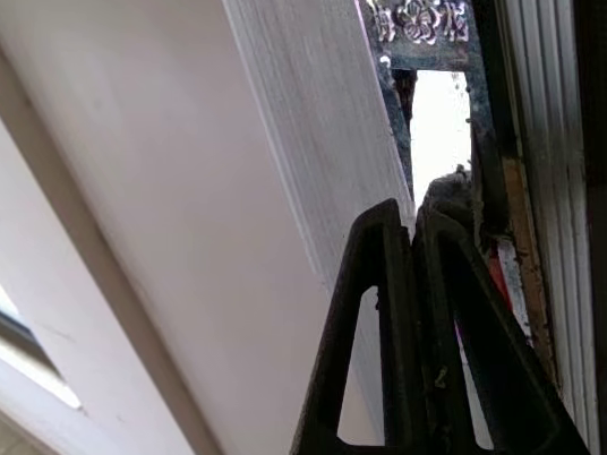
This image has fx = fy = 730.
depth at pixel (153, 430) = 112 cm
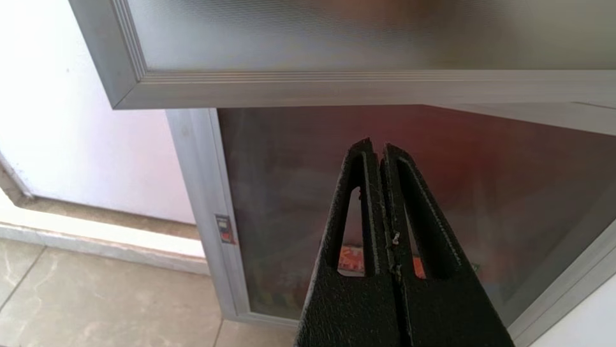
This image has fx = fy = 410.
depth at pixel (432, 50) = 28 cm
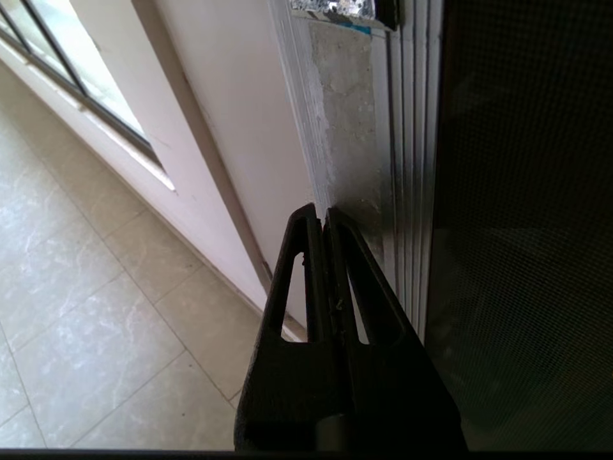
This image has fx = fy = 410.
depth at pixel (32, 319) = 178 cm
